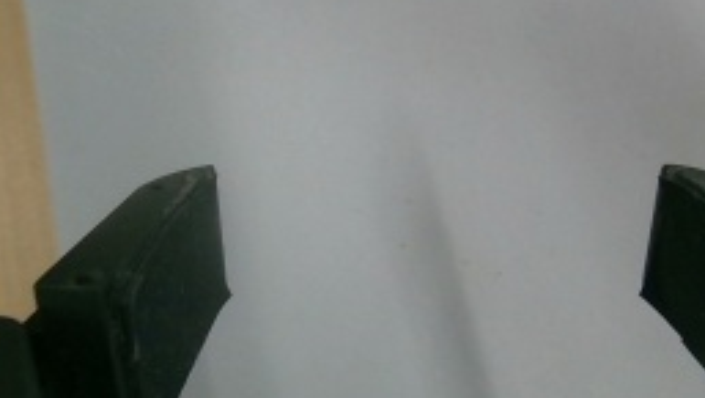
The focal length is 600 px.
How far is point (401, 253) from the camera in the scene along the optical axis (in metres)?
0.175

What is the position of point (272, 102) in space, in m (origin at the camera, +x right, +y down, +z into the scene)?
(-0.025, -0.030, 0.189)

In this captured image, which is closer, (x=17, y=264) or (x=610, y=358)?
(x=610, y=358)

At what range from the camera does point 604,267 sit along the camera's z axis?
173 mm

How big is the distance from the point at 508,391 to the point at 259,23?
13.7cm

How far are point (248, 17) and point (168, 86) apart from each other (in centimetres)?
3.4

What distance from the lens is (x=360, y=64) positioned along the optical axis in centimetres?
19.3

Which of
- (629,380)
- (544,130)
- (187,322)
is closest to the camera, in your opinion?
(187,322)

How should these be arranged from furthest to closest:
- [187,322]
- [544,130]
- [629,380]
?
[544,130] → [629,380] → [187,322]

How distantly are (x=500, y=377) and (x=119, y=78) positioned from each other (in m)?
0.146

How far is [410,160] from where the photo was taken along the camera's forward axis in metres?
0.183

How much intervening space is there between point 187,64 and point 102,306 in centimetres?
13.8

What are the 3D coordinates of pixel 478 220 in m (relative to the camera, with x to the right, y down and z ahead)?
(0.038, 0.007, 0.177)

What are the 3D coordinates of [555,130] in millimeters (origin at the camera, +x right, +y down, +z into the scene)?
(65, -22, 186)

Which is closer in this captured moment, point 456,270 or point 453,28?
point 456,270

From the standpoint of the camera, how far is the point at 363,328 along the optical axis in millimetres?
169

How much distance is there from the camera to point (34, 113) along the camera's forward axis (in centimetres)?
20.7

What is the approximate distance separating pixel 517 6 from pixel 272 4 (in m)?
0.083

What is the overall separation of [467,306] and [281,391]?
57 millimetres

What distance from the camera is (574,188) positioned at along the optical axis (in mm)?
180

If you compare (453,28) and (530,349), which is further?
(453,28)

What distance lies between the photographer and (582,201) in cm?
17.9

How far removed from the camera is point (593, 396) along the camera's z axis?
0.162m
